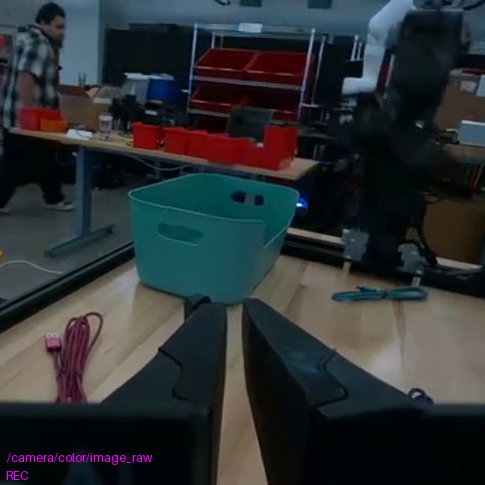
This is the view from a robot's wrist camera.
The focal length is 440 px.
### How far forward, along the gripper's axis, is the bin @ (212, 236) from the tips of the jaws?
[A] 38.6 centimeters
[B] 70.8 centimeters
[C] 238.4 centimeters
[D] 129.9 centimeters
A

